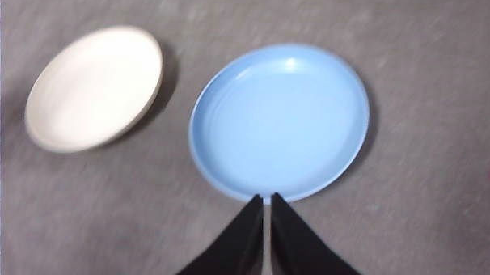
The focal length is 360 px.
Would lining up on the blue plate at (280, 122) mean heading right? Return JSON.
=> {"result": true}
If we only count the gripper's forward direction, how far is the blue plate at (280, 122) from the fingertips, in meters? Return JSON.
=> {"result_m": 0.282}
